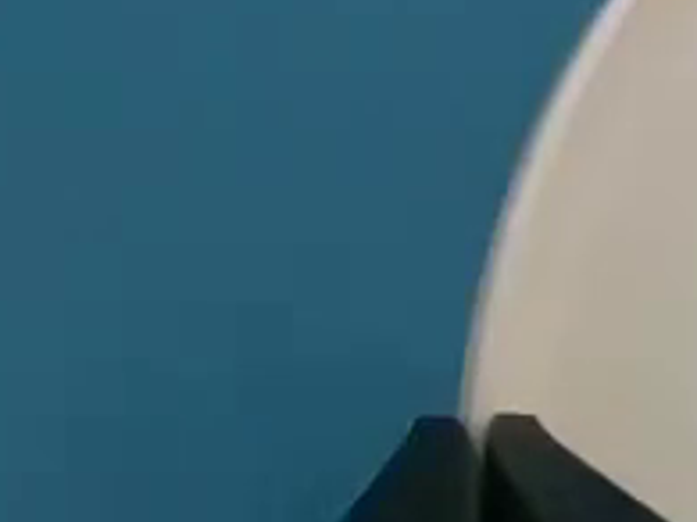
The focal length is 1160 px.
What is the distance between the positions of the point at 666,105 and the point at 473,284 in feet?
0.636

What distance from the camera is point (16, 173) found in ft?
1.046

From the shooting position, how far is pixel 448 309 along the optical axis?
302 mm

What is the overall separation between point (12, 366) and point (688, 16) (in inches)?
8.85

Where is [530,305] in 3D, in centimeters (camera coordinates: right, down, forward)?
(1.7, 0.4, 10.9)

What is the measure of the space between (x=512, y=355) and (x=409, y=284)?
196 mm

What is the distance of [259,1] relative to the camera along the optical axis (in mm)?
344

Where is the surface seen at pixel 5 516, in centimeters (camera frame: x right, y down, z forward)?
(-8.3, 6.1, 27.9)

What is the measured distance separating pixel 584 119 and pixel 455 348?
193 mm

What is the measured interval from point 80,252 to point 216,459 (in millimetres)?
68

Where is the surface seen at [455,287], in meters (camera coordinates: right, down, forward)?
(0.028, 0.007, 0.305)

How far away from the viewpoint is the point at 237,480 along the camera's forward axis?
0.929ft

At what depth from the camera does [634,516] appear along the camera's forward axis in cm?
8.3

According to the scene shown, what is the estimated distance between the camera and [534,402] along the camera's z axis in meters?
0.111

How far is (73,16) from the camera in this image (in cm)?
34.1

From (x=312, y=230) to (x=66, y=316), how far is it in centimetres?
6.8

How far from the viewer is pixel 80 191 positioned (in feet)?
1.039

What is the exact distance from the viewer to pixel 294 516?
279mm
